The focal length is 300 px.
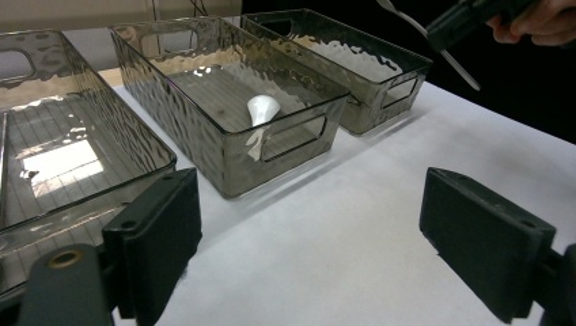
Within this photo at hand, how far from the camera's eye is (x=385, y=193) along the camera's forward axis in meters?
0.31

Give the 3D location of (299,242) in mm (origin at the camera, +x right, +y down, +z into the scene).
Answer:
(10, 67, 251)

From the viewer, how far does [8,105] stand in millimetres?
322

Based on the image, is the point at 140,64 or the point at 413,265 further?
the point at 140,64

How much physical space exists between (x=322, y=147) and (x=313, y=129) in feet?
0.14

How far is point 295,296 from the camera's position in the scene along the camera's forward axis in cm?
21.5

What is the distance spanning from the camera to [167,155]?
202 millimetres

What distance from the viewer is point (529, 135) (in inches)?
18.05

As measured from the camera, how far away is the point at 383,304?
220mm

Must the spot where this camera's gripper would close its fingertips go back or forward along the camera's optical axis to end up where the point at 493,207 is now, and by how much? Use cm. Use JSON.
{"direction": "back", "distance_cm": 4.3}

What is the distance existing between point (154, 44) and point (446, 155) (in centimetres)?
41.6

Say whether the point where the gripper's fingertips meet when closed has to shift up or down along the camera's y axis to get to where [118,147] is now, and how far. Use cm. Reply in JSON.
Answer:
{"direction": "up", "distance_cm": 2.4}

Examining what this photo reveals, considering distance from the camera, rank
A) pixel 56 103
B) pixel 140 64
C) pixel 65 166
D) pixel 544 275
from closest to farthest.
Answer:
1. pixel 544 275
2. pixel 65 166
3. pixel 140 64
4. pixel 56 103

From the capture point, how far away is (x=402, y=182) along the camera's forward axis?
33.0cm

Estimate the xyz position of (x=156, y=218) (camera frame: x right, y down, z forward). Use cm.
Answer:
(-3.0, 1.3, 6.8)

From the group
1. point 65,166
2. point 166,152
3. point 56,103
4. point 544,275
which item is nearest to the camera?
point 544,275

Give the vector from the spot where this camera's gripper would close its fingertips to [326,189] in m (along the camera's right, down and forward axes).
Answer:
(0.030, 0.019, 0.190)

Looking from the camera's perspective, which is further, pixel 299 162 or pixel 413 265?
pixel 299 162

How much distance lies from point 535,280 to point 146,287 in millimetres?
85

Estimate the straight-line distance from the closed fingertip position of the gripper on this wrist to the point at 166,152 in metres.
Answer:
0.13

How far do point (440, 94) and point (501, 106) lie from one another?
27.5 cm

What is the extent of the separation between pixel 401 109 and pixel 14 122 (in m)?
0.47

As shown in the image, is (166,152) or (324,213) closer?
(166,152)

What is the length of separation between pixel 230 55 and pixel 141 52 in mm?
121

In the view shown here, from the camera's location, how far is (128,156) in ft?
0.95

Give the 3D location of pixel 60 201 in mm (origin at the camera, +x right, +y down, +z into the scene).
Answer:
(-189, 32, 242)

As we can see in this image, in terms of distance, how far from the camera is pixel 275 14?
0.51 meters
